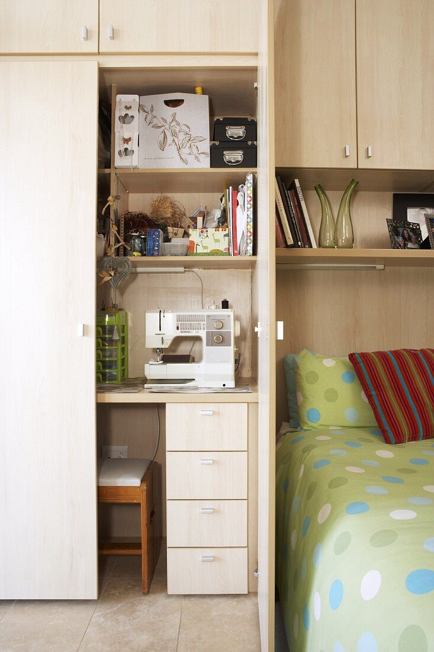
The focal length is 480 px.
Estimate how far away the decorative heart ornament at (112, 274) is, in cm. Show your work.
Edge pixels: (96, 269), (132, 269)
True span ≈ 15.6 cm
Span in the image = 132 − 96 = 36 px
Depth = focal length × true span / span in the image = 480 × 15.6 / 36 = 208.0 cm
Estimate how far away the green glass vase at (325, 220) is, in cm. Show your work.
Edge pixels: (319, 184), (323, 248)
True span ≈ 29.2 cm
Span in the image = √((323 − 319)² + (248 − 184)²) = 64 px
Depth = focal length × true span / span in the image = 480 × 29.2 / 64 = 219.0 cm
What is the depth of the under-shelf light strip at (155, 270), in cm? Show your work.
Edge pixels: (132, 270), (185, 270)
True span ≈ 25.7 cm
Span in the image = 185 − 132 = 53 px
Depth = focal length × true span / span in the image = 480 × 25.7 / 53 = 232.8 cm
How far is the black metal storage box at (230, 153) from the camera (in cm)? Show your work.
Edge pixels: (209, 154), (257, 154)
True span ≈ 20.9 cm
Span in the image = 257 − 209 = 48 px
Depth = focal length × true span / span in the image = 480 × 20.9 / 48 = 209.0 cm
